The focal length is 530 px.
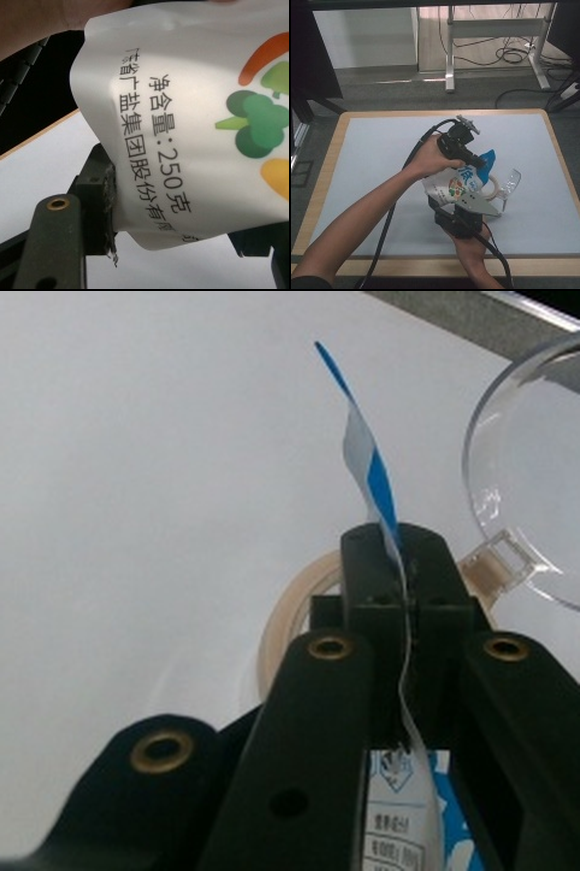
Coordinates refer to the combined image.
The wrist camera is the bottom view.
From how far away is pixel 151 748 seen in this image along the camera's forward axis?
64mm

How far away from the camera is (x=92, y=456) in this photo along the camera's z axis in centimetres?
27.2

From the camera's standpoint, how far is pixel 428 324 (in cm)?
34.4

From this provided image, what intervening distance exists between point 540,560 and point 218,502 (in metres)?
0.166

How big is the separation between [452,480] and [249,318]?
0.514 feet

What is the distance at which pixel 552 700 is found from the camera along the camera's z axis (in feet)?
0.211

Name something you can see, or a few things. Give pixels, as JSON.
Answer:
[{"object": "tape ring", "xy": [290, 634]}]

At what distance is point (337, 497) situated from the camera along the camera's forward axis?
11.29 inches

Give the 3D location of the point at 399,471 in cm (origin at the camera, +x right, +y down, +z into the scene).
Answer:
(6.5, -6.4, 30.1)

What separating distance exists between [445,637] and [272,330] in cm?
28.5

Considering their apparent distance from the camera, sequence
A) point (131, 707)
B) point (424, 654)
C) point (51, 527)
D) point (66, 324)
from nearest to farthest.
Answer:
point (424, 654) < point (131, 707) < point (51, 527) < point (66, 324)

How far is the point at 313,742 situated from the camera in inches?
2.39

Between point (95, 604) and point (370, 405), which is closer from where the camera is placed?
point (95, 604)

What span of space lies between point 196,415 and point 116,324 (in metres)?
0.071

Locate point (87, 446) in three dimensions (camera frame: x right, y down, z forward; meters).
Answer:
(-0.099, -0.067, 0.273)

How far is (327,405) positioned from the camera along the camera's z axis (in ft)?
1.009

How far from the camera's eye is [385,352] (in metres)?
0.330

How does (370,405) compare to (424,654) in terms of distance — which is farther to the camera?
(370,405)
